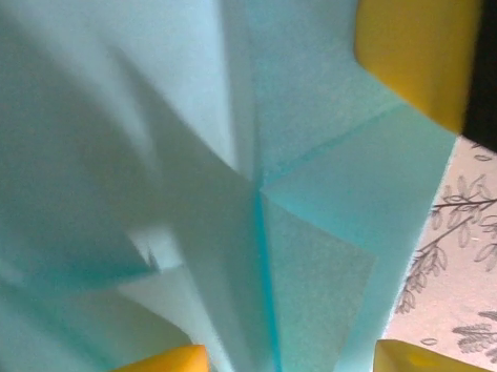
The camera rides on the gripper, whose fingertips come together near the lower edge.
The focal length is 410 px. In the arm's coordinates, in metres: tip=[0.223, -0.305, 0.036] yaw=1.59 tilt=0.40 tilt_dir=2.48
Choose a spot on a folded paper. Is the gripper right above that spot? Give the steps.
Folded paper: at (156, 149)
Spot straight below the gripper: (271, 326)
Error right in the image: about -0.028 m
Error up in the image: about 0.049 m
Image right, in the arm's axes = (cos(yaw), sin(yaw)) = (cos(1.59), sin(1.59)) = (-0.019, 1.000)
Image up, in the arm's axes = (-sin(yaw), cos(yaw)) = (-1.000, -0.019)
Move = error right * image right + error up * image up = -0.028 * (-0.019, 1.000) + 0.049 * (-1.000, -0.019) = (-0.048, -0.029) m
Goal = tip + move = (0.223, -0.305) + (-0.048, -0.029) = (0.175, -0.334) m
Distance to move = sqrt((-0.048)^2 + (-0.029)^2) = 0.056 m
Lined up (within 0.02 m)? 0.056 >= 0.02, so no
